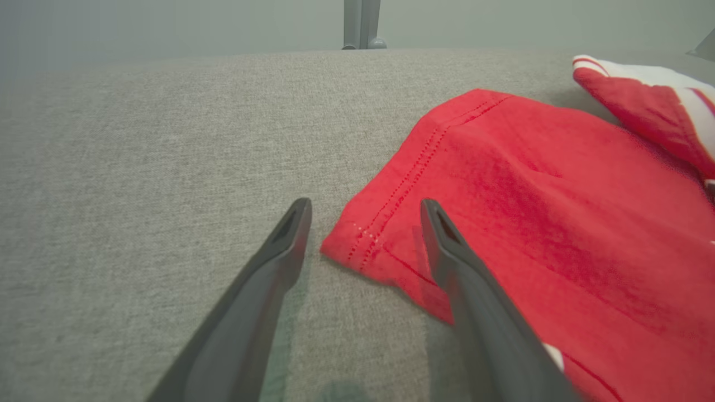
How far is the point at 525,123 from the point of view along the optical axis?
0.158 metres

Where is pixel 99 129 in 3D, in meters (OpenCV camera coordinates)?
(-0.151, -0.036, 0.153)

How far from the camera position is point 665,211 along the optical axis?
121mm

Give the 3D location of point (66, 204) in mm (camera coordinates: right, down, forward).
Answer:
(-135, 6, 119)

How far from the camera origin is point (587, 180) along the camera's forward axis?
0.134 meters

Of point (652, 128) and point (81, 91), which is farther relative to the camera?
point (81, 91)

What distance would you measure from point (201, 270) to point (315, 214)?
1.99 inches

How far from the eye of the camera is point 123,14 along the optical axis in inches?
16.05

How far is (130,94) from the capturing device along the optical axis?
179 mm

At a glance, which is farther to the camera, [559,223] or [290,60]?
[290,60]

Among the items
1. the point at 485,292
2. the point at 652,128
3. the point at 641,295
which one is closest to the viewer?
the point at 485,292

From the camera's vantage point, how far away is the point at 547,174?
0.134m

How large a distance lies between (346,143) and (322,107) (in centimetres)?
3.9

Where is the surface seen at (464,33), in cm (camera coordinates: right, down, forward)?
(22.3, -33.4, 57.4)

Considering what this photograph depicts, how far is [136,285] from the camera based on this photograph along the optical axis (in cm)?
10.0

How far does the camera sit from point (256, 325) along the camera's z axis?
64 millimetres

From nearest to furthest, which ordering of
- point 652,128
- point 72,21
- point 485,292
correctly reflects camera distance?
point 485,292 < point 652,128 < point 72,21

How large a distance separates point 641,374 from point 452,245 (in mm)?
81

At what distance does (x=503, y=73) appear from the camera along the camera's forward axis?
22.8 cm

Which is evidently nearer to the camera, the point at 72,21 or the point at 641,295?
the point at 641,295

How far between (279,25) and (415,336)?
21.21 inches

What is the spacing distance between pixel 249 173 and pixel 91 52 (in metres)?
0.542

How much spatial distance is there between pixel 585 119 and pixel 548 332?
0.439ft
